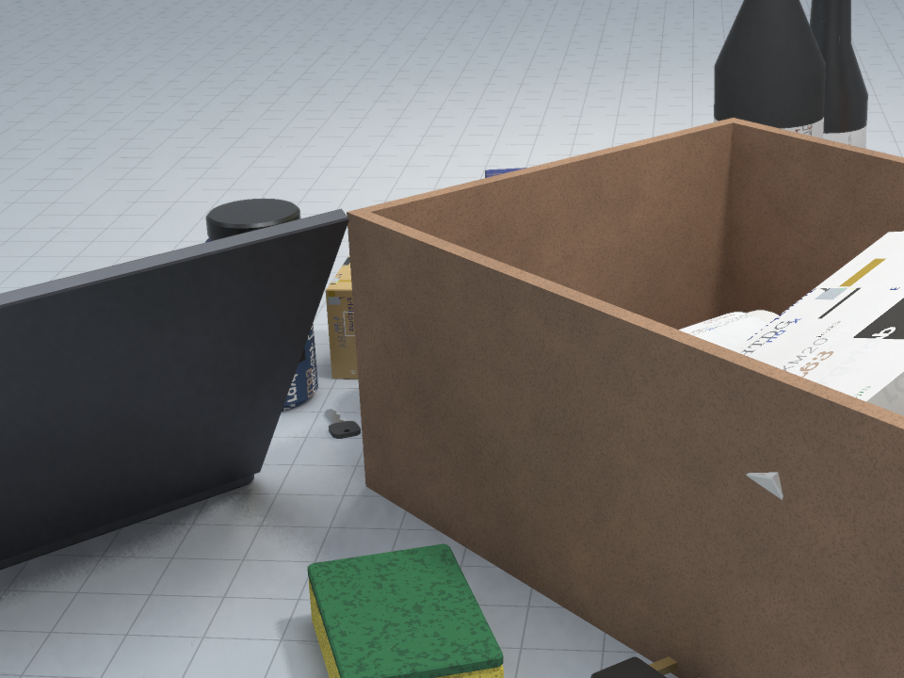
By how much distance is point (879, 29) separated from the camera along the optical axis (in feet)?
7.179

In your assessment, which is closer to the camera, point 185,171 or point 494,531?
point 494,531

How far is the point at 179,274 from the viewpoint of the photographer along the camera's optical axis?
80.1 cm

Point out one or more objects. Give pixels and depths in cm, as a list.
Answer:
- key (341,426): 107.0 cm

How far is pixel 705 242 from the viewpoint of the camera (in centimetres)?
109.6

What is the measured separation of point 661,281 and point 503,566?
0.270 m

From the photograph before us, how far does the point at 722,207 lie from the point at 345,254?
41.0cm

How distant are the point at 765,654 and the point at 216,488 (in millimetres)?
379

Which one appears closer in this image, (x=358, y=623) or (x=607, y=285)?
(x=358, y=623)

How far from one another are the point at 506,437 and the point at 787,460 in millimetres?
201

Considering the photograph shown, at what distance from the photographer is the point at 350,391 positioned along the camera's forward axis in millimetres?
1131

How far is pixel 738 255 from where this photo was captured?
3.634ft

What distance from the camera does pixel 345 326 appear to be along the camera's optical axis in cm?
113.6

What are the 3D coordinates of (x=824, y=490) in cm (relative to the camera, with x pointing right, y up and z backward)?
(15.1, -6.1, -67.7)

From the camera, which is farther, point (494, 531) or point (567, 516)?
point (494, 531)

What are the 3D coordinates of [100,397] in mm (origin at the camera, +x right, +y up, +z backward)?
(-178, -30, -845)

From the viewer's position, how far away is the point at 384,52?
7.198 feet

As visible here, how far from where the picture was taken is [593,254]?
1.040 meters
